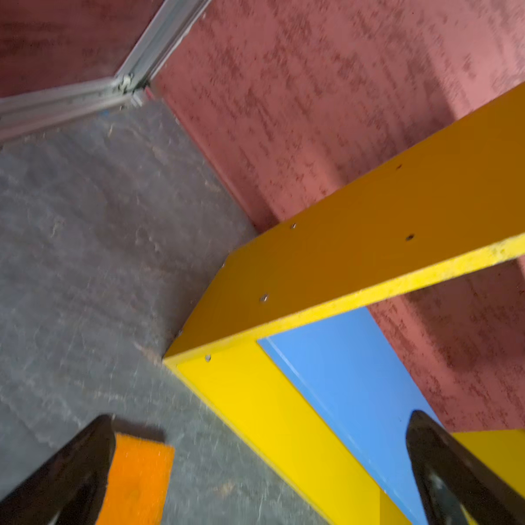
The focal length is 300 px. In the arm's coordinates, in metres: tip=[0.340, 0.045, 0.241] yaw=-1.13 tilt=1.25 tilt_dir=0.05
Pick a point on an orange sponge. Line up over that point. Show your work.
Orange sponge: pixel (140, 478)
Where the gripper would land: (27, 456)
Offset right in the image ≈ 0.083 m
Offset up in the image ≈ -0.013 m
Image right, in the arm's axes = (cos(yaw), sin(yaw)) = (cos(-1.13), sin(-1.13)) = (0.427, -0.904)
Image up, in the arm's axes = (-sin(yaw), cos(yaw)) = (0.904, 0.427)
Move = offset right · image right + offset up · image up = 0.083 · (0.427, -0.904) + (-0.013) · (0.904, 0.427) = (0.024, -0.081) m
New position = tip + move = (0.340, 0.045) + (0.024, -0.081) = (0.364, -0.036) m
Distance to move = √(0.024² + (-0.081)²) = 0.084 m
Lined up to begin with (within 0.02 m)? 0.084 ≥ 0.02, so no
